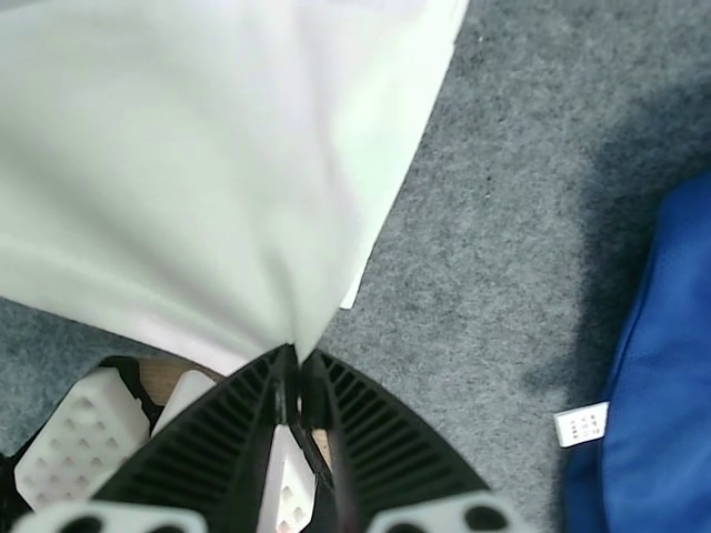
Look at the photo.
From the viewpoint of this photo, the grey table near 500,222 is 16.6 centimeters away.
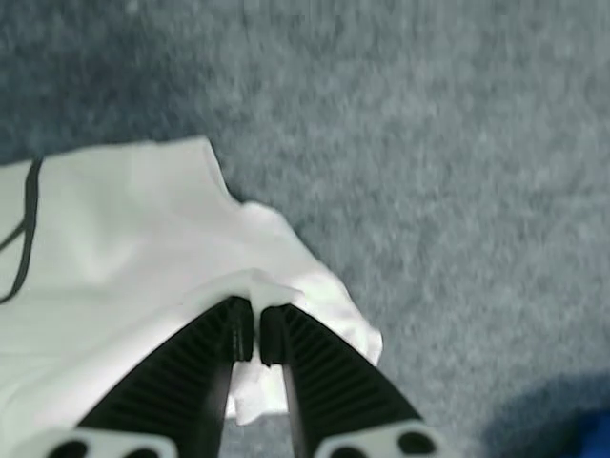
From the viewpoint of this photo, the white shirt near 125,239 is 14.9 centimeters away.
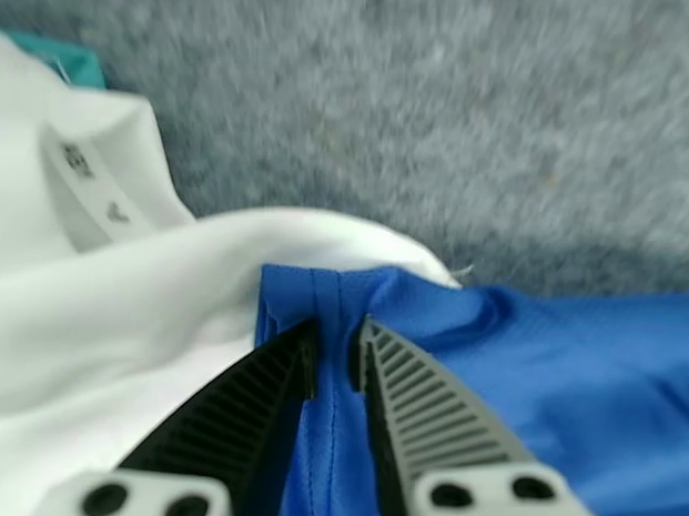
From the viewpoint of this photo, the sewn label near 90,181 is 11.4 centimeters away.
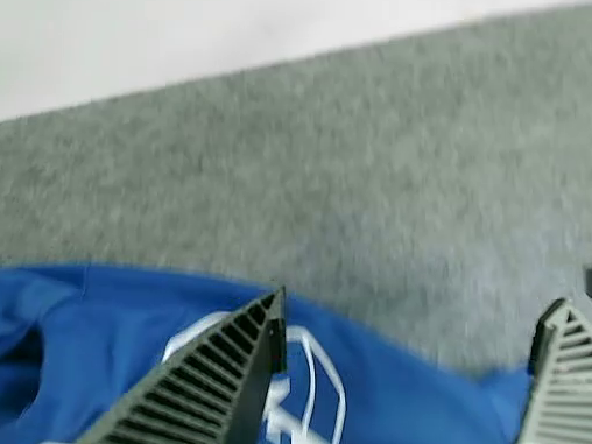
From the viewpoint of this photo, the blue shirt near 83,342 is 32.6 centimeters away.
